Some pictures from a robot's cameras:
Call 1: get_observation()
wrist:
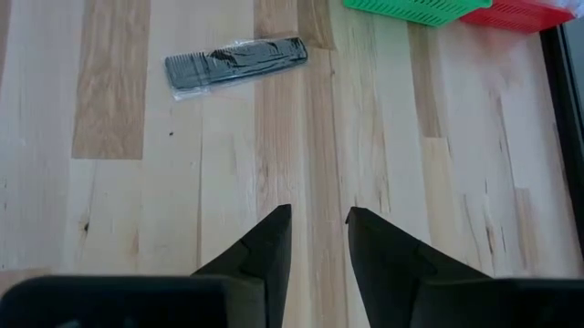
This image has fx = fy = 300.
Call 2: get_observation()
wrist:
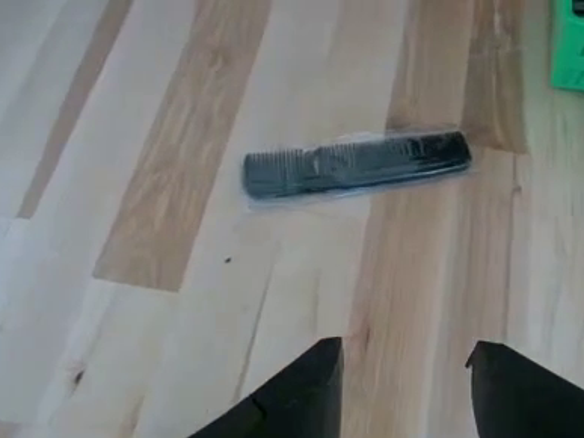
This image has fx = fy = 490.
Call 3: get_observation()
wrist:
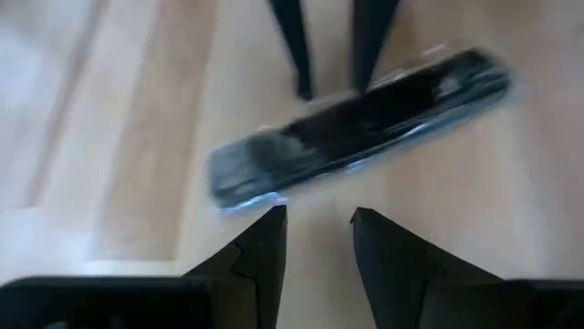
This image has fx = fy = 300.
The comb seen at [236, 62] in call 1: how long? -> I'd put the comb seen at [236, 62] in call 1 at 12.9 cm.
